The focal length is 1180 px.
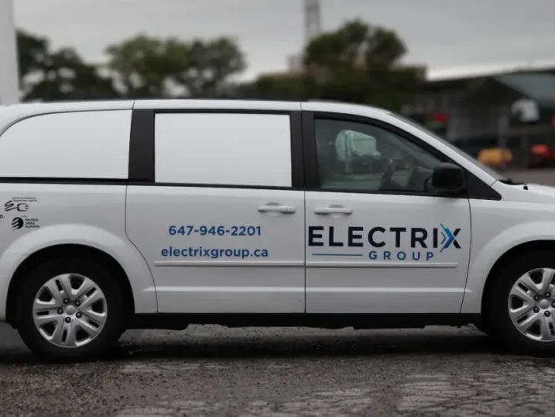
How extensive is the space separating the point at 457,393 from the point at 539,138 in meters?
51.1

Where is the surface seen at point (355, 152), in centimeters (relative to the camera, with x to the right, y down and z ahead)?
(53, -38, 795)

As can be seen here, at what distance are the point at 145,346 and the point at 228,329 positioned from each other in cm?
111

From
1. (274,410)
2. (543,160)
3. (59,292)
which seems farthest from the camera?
(543,160)

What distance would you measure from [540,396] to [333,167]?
7.21ft

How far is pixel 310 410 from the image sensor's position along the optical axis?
6150 millimetres

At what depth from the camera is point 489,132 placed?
5930cm

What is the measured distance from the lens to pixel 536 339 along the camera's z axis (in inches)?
305

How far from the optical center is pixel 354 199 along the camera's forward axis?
774cm

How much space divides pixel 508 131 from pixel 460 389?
5283 centimetres

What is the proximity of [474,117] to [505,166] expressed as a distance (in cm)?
730

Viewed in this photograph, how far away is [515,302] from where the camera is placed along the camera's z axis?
7.76 metres

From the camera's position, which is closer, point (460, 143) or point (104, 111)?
point (104, 111)

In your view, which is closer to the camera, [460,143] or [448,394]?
[448,394]

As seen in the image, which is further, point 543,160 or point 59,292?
point 543,160

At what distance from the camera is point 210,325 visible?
1012 centimetres

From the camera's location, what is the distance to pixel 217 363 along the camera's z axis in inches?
308

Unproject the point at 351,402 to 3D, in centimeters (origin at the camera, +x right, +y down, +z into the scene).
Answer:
(40, 104, 634)

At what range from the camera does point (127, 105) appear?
8013mm

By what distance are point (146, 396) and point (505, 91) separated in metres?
50.5

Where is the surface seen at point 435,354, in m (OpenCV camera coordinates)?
(1.08, 1.00, 8.07)

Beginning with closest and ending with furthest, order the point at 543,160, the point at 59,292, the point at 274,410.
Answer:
the point at 274,410 → the point at 59,292 → the point at 543,160

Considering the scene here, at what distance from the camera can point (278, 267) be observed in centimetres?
774
